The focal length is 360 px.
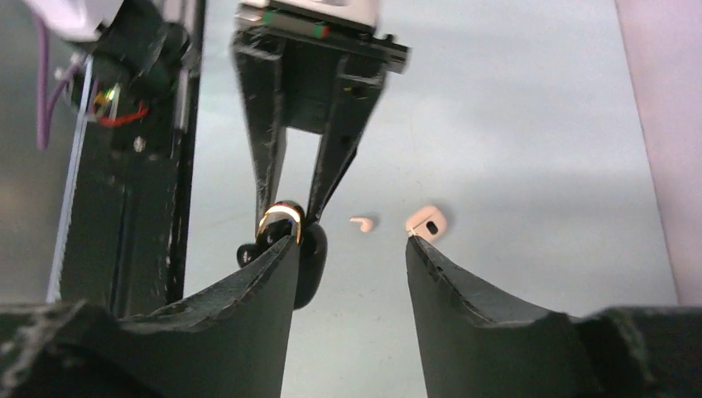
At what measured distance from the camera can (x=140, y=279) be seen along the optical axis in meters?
0.428

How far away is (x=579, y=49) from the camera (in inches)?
23.81

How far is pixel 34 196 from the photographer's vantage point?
0.431 meters

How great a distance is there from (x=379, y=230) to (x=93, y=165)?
377mm

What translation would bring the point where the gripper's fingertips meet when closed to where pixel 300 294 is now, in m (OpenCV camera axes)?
(-0.028, 0.033, 0.039)

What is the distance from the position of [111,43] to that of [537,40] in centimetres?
61.4

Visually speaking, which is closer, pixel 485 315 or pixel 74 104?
pixel 485 315

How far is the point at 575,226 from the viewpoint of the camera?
53.1cm

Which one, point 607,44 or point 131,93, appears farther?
point 607,44

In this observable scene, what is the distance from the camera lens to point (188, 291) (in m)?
0.436

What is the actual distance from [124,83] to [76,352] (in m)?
0.457

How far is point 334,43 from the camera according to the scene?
15.8cm

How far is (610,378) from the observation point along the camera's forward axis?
3.7 cm

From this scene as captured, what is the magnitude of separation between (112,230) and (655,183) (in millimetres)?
799

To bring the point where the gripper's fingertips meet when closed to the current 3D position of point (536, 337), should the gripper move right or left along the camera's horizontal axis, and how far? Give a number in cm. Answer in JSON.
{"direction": "right", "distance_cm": 2.4}

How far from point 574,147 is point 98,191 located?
683 mm

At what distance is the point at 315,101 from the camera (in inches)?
7.70

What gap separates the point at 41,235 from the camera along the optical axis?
42.2cm

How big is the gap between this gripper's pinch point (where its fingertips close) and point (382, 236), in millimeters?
339

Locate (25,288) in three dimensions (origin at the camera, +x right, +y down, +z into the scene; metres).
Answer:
(-0.380, 0.102, 0.407)

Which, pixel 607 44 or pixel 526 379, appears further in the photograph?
pixel 607 44

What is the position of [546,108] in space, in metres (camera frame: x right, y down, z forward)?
(0.310, -0.149, 0.569)

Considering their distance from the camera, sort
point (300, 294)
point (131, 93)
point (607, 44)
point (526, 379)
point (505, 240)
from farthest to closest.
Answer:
point (607, 44) > point (505, 240) > point (131, 93) > point (300, 294) > point (526, 379)

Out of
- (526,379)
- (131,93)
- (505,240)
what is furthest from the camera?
(505,240)

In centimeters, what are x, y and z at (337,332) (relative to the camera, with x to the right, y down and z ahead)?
(-2.1, 16.6, 44.9)

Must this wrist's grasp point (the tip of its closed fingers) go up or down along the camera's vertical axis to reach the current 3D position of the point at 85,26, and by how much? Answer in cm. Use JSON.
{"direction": "up", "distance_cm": 17.8}

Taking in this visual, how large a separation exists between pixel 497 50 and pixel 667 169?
1.072ft
